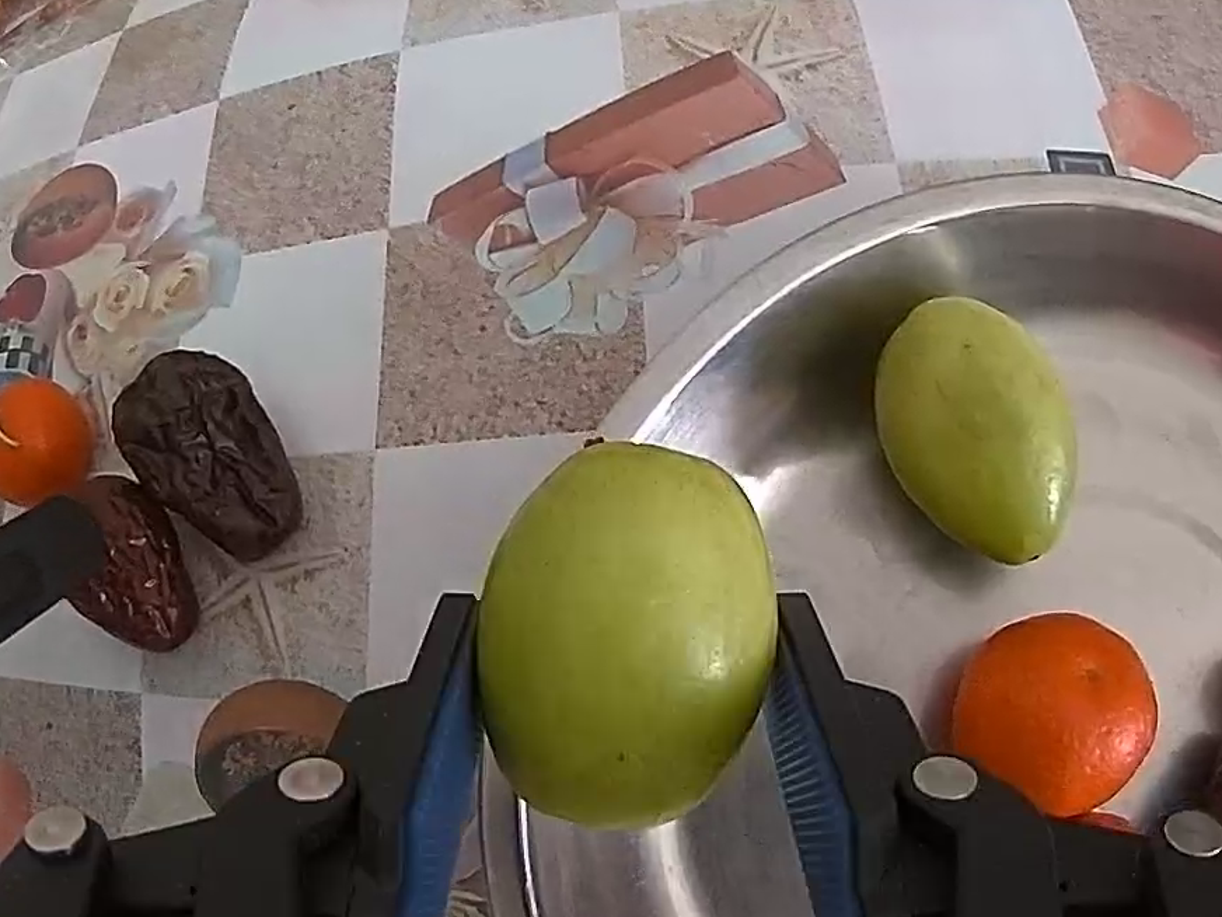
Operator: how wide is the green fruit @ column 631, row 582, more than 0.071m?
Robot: No.
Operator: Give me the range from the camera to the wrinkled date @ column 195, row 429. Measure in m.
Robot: 0.183
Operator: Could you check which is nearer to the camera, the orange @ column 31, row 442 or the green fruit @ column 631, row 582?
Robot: green fruit
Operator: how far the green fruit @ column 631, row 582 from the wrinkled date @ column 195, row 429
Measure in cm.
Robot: 13.1
